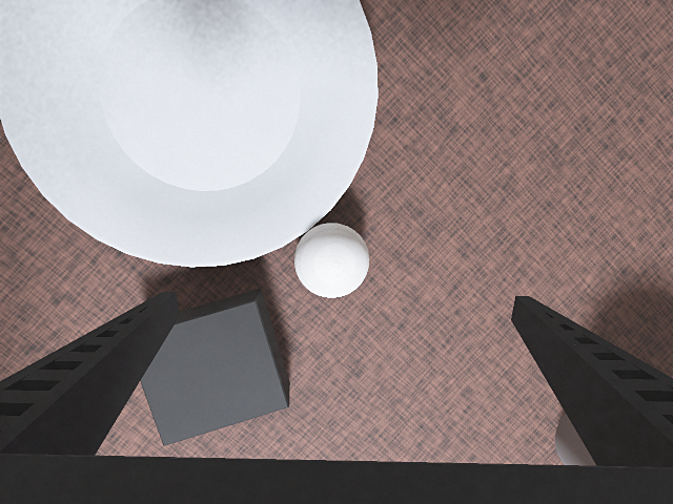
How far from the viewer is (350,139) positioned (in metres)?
0.226

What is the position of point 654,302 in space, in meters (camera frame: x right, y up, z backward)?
(0.220, -0.035, -0.278)

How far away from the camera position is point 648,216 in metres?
0.271

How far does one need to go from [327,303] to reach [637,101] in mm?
240

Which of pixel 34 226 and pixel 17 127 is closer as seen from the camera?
pixel 17 127

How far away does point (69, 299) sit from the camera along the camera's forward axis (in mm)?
238

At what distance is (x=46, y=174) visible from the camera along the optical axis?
8.27 inches

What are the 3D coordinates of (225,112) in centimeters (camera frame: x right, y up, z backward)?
(-6.4, 8.0, -23.2)

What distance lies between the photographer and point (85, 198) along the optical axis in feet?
0.709

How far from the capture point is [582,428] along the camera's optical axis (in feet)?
0.285

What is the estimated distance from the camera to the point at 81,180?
21.7cm

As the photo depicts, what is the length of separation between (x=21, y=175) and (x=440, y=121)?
24.7 cm

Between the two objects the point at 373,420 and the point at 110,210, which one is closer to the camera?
the point at 110,210

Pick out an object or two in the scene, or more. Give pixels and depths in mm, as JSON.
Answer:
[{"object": "plate", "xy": [188, 118], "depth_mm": 231}, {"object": "ball", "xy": [331, 259], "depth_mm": 209}, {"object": "box", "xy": [217, 369], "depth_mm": 218}]

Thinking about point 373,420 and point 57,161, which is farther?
point 373,420

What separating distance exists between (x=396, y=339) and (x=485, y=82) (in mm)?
172

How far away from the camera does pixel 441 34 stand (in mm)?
244

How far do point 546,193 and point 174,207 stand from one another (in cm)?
23.2
